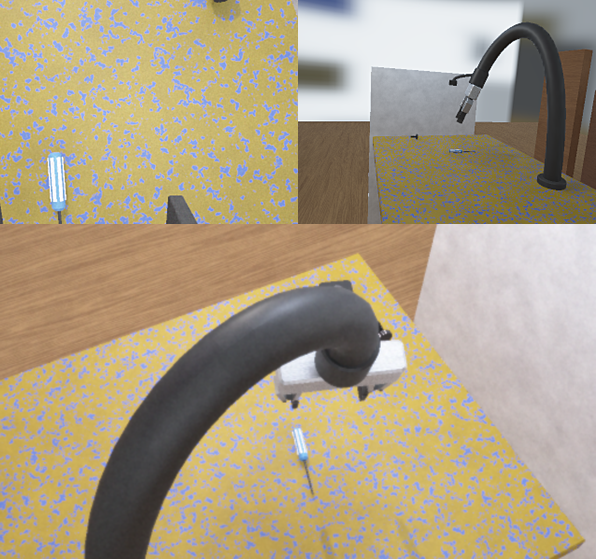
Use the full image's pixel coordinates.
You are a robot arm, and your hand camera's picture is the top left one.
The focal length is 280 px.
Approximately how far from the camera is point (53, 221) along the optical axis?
0.873 ft

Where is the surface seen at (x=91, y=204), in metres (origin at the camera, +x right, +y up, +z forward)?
(-0.060, -0.097, 0.276)

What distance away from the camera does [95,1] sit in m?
0.30

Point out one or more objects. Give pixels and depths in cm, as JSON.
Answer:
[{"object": "screwdriver", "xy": [57, 192], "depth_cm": 25.7}]

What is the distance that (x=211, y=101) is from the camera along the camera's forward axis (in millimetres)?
314

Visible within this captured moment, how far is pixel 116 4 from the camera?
0.31 metres

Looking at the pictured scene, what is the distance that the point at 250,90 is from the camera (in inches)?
12.74

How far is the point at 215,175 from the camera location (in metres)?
0.30

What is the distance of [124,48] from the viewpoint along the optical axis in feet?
1.00

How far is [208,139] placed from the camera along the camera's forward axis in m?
0.31
